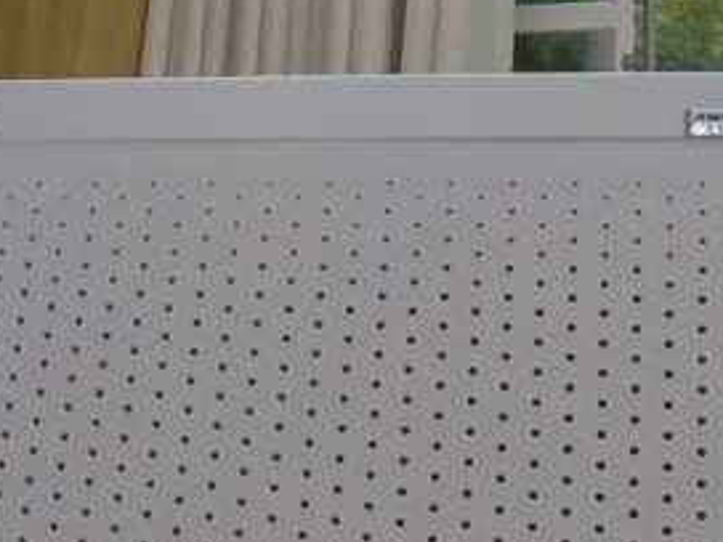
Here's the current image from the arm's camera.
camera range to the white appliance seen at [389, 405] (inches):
21.8
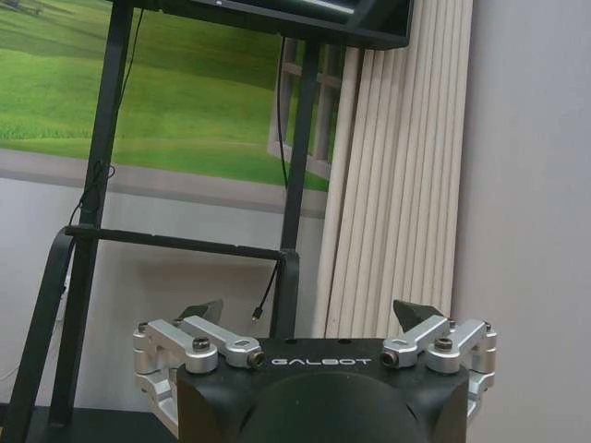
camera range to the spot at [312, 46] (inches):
39.7
